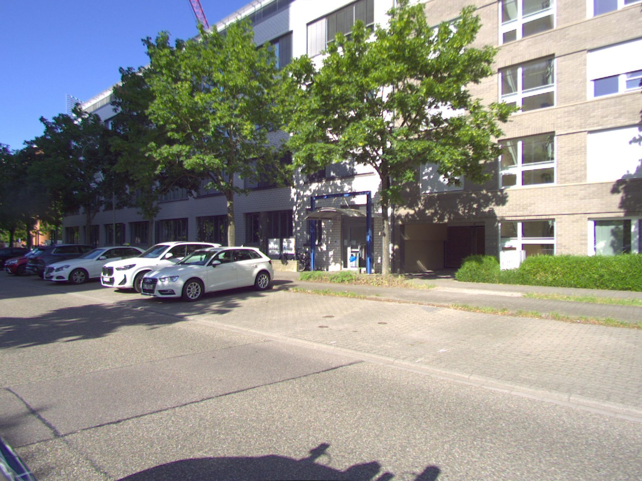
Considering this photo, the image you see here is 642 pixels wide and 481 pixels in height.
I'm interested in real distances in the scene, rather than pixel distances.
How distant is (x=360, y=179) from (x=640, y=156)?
11.1 metres

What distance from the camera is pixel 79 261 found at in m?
15.9

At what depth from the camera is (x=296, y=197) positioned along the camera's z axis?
2345 centimetres

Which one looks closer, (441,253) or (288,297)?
(288,297)

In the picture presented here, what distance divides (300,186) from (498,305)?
15.8 metres

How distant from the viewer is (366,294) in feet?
35.8

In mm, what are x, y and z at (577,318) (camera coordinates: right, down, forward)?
(4885, 1453, 7780)

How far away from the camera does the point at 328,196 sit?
2010 centimetres

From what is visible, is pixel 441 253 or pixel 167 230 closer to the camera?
pixel 441 253

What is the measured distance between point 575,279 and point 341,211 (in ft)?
36.7

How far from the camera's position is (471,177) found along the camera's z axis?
1704 cm

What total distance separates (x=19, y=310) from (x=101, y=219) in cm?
3583

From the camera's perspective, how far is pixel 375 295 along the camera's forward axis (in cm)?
1074

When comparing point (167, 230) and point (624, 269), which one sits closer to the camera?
point (624, 269)

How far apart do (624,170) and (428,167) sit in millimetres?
7065

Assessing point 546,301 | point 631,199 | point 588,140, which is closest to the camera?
point 546,301

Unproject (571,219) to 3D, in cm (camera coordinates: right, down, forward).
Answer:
(907, -75, 1479)

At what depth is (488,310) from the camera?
8809 millimetres

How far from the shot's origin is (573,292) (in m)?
10.3

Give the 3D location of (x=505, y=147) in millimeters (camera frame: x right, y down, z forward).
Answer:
(5025, -2474, 11044)

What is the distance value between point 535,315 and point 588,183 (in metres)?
8.97

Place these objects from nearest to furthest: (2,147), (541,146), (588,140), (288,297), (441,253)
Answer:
(288,297), (588,140), (541,146), (441,253), (2,147)

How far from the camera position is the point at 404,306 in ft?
31.1
